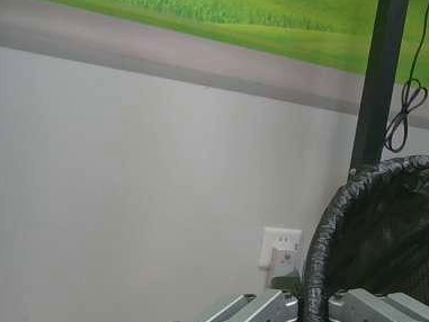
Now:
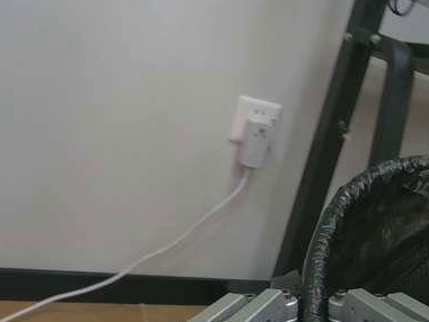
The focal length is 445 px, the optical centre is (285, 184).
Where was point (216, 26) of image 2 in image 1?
[239, 173]
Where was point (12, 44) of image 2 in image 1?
[72, 214]
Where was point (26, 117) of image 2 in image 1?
[83, 272]
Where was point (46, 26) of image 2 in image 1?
[99, 195]
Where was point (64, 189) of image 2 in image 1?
out of view
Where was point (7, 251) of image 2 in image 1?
out of view
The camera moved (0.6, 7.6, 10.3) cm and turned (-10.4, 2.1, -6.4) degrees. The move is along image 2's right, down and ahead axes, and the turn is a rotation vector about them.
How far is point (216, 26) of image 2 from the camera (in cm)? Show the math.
In image 1: (239, 173)
Lens distortion: small
With the camera's turn undone = (239, 173) rotated by (10.4, -2.1, 6.4) degrees = (227, 85)
Shift in y = 85 - 26 = 59 px
Pixels from centre = 85 - 184 = -99 px
Depth = (focal length * move down - pixels from centre * move ahead) / shift = (445 * 7.6 - (-99) * 10.3) / 59 = (3382 - (-1019.7)) / 59 = 4401.7 / 59 = 74.6 cm
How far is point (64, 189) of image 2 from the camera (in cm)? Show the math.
In image 1: out of view, so can't triangulate
Depth by eye ≈ 73.9 cm
